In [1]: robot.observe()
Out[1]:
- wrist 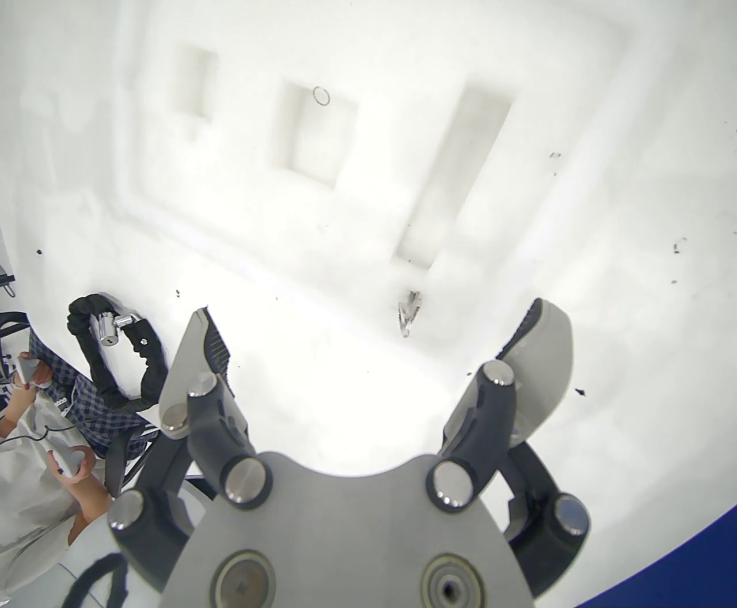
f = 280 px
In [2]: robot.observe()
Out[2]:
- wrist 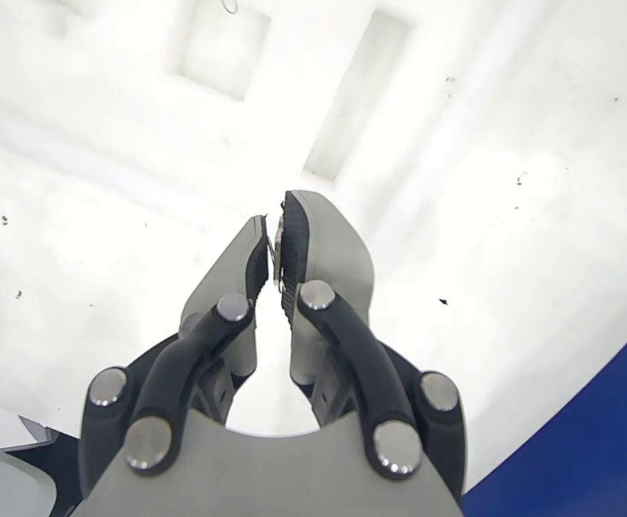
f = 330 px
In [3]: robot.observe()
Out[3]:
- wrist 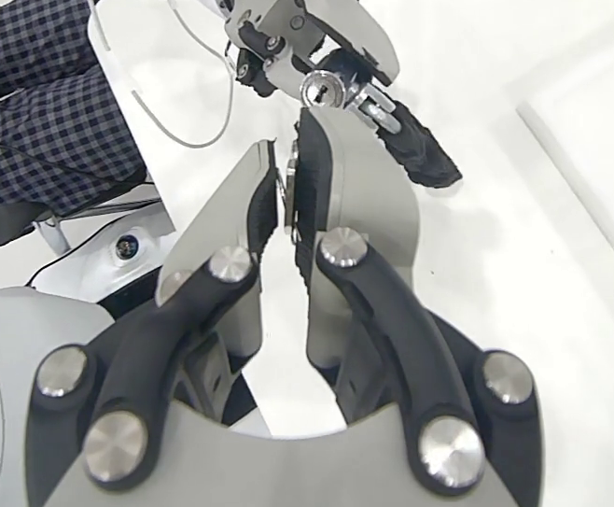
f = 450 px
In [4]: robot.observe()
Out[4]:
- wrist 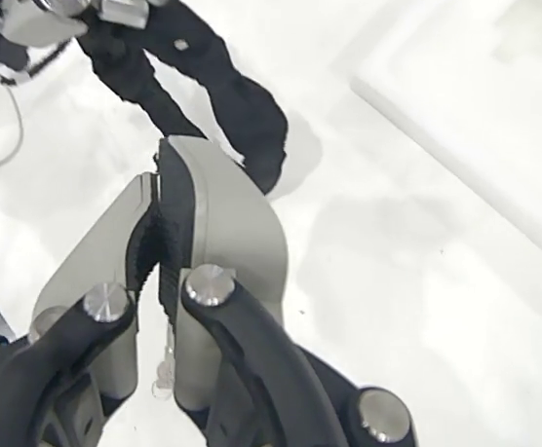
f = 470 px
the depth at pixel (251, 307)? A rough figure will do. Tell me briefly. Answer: Pixel (251, 307) appears at a camera distance of 84 millimeters.
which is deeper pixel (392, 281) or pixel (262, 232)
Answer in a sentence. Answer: Of pixel (392, 281) and pixel (262, 232), the one farther from the camera is pixel (392, 281).
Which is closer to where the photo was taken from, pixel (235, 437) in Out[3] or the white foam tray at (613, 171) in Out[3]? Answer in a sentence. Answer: Comparing pixel (235, 437) in Out[3] and the white foam tray at (613, 171) in Out[3], the smaller distance from the camera belongs to pixel (235, 437) in Out[3].
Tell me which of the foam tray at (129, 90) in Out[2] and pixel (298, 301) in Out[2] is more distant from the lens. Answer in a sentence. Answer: Between the foam tray at (129, 90) in Out[2] and pixel (298, 301) in Out[2], the object deeper in the scene is the foam tray at (129, 90) in Out[2].
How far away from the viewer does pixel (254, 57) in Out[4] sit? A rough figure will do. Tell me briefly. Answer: The depth of pixel (254, 57) in Out[4] is 407 millimeters.
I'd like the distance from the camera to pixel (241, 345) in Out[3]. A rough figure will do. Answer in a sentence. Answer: The distance between the lens and pixel (241, 345) in Out[3] is 93 millimeters.
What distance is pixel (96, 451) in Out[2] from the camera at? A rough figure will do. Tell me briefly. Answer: The depth at pixel (96, 451) in Out[2] is 63 millimeters.
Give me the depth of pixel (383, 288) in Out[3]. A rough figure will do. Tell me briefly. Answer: Pixel (383, 288) in Out[3] sits 82 millimeters from the camera.
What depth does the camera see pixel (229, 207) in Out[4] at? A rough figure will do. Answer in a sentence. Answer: Measured from the camera, pixel (229, 207) in Out[4] is 103 millimeters away.
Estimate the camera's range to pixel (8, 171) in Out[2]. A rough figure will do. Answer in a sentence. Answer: Measured from the camera, pixel (8, 171) in Out[2] is 235 millimeters away.
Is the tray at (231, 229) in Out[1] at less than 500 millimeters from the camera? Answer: yes
